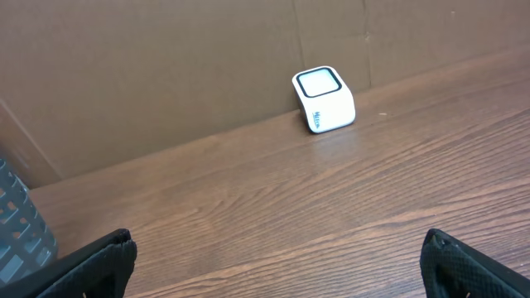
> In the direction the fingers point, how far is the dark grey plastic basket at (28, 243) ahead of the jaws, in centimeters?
Estimated 15.1 centimetres.
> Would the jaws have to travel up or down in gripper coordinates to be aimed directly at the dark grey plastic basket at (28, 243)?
Shift down.
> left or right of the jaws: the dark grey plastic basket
Left, judging by the image.
